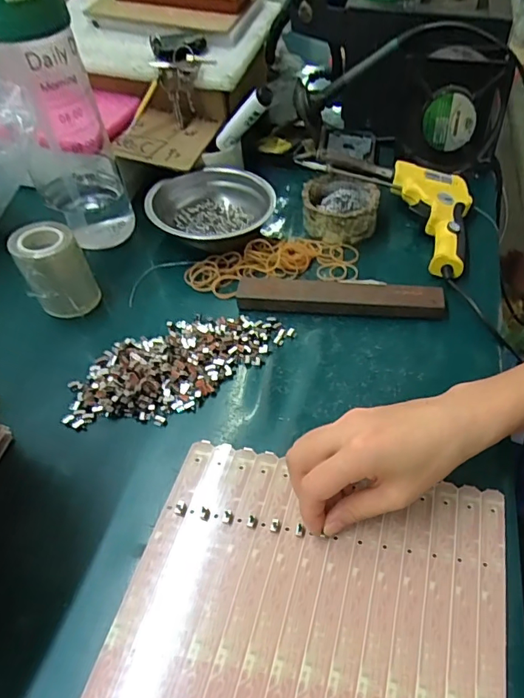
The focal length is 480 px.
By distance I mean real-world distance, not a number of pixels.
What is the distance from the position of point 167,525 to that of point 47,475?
0.356 feet

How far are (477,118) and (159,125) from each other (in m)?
0.368

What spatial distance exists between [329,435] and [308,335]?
0.601 ft

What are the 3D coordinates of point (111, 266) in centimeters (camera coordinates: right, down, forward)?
(-16.0, -8.1, 60.4)

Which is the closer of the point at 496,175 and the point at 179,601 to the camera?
the point at 179,601

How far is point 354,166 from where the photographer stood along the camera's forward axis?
0.575 meters

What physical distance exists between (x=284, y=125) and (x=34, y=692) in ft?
2.126

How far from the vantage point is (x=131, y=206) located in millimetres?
618

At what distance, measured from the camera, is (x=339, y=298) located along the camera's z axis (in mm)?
464

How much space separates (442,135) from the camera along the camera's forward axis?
1.997 feet

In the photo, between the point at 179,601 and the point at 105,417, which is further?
the point at 105,417

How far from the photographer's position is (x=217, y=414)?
1.318 feet

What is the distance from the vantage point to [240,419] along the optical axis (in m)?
0.395

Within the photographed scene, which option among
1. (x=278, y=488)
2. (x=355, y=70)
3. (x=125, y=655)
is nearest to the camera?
(x=125, y=655)

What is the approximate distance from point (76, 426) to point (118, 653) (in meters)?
0.185

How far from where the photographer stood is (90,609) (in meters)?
0.301

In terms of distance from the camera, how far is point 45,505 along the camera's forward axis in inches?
14.20

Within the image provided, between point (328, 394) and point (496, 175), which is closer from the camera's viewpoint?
point (328, 394)

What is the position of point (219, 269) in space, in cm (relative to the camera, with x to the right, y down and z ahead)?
(-3.8, -7.4, 53.1)

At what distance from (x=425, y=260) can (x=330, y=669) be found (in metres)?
0.417

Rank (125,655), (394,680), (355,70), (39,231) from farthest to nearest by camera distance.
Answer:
(355,70) → (39,231) → (125,655) → (394,680)

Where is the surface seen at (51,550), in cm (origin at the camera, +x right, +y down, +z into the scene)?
(-14.2, 14.2, 33.6)

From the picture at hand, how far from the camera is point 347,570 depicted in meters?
0.287
